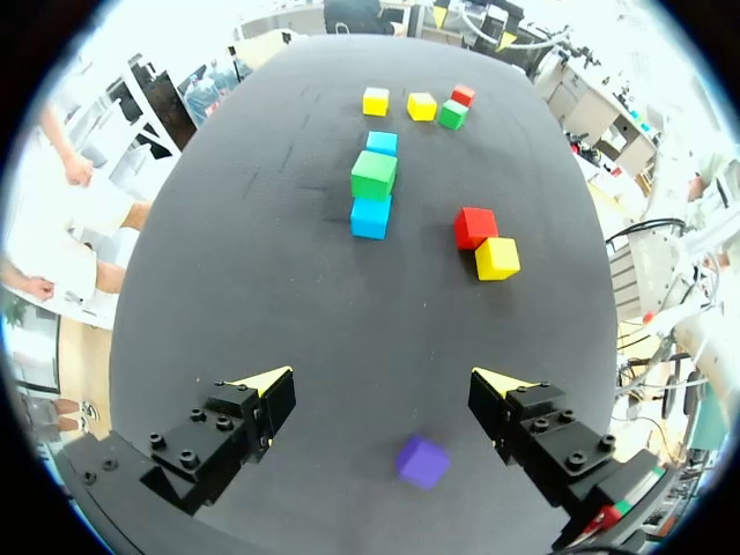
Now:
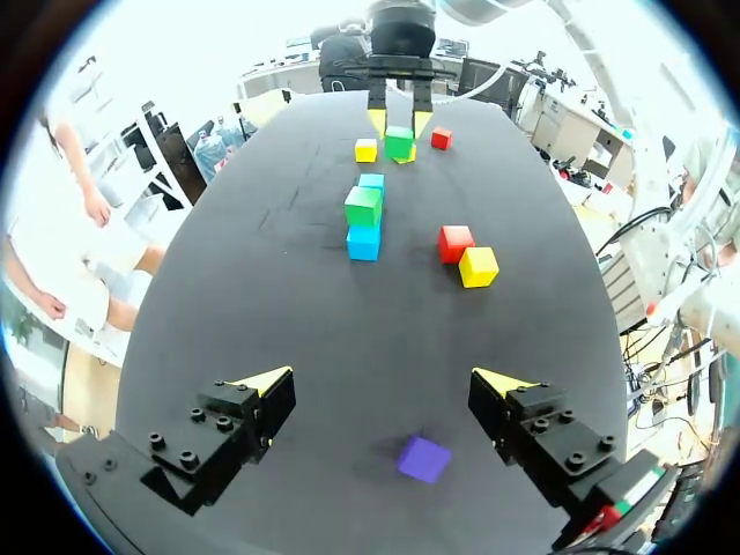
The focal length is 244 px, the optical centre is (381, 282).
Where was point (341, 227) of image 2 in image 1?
[345, 196]
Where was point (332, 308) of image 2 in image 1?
[332, 295]
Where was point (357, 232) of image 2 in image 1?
[364, 206]
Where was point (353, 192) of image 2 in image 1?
[362, 158]
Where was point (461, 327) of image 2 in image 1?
[472, 325]
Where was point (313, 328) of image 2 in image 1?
[311, 319]
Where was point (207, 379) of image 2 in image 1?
[198, 372]
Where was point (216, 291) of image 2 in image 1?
[201, 270]
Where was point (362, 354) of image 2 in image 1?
[365, 350]
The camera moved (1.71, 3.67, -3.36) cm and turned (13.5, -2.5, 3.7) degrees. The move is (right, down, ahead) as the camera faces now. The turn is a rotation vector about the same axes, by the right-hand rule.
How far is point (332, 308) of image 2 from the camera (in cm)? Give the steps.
In image 1: (332, 295)
Lens distortion: small
Corrected for the turn = (332, 295) rotated by (-13.5, 2.5, -3.7) degrees = (344, 357)
Disparity in y = 357 - 308 = 49 px
Pixels from centre = 357 - 282 = 75 px
Depth = (focal length * move down - pixels from centre * move ahead) / disparity = (244 * 3.67 - 75 * (-3.36)) / 49 = (895.48 - (-252)) / 49 = 1147.48 / 49 = 23.4 cm
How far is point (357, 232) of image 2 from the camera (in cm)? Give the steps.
In image 1: (364, 206)
Lens distortion: small
Corrected for the turn = (364, 206) rotated by (-13.5, 2.5, -3.7) degrees = (372, 267)
Disparity in y = 267 - 232 = 35 px
Pixels from centre = 267 - 282 = -15 px
Depth = (focal length * move down - pixels from centre * move ahead) / disparity = (244 * 3.67 - (-15) * (-3.36)) / 35 = (895.48 - 50.4) / 35 = 845.08 / 35 = 24.1 cm
